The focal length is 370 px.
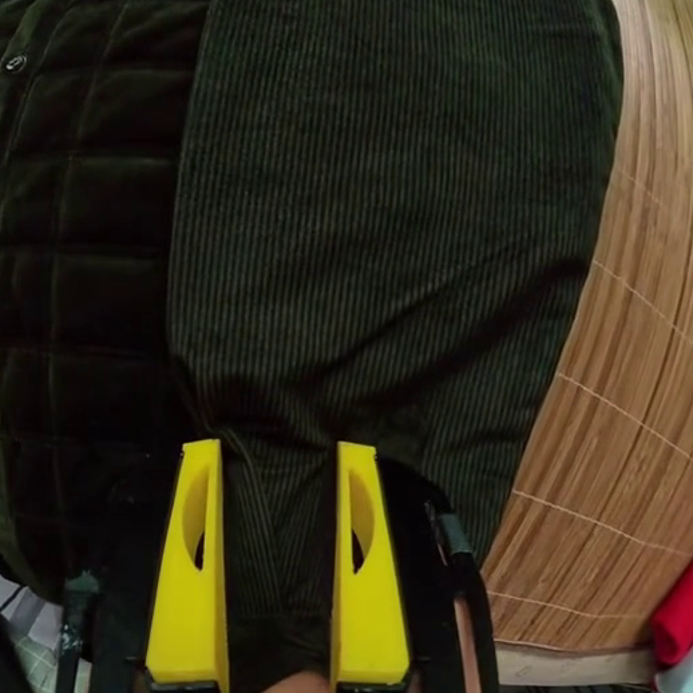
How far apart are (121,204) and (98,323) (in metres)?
0.053

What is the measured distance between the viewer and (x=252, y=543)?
0.147 m

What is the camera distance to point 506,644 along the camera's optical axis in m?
0.191

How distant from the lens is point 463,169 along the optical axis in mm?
151

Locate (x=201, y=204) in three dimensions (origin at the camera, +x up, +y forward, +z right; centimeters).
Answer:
(5.8, 13.6, -5.3)

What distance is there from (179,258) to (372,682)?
147 millimetres

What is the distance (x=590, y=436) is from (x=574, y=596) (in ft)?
0.378

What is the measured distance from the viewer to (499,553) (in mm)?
184

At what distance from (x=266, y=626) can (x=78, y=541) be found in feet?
0.376

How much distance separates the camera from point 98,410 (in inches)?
5.56

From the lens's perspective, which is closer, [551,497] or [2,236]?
[2,236]

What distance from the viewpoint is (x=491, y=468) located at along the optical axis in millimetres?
160

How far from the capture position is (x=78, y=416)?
0.139 meters

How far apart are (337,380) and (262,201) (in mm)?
76

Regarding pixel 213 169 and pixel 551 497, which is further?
pixel 551 497

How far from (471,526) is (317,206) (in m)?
0.153

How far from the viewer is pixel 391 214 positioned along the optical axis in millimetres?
148

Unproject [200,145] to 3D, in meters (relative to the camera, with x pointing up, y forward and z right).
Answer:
(0.083, 0.134, -0.053)

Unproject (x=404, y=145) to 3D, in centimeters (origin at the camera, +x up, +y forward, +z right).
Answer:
(8.3, 14.7, 2.5)

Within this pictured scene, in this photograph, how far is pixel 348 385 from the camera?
0.498 feet
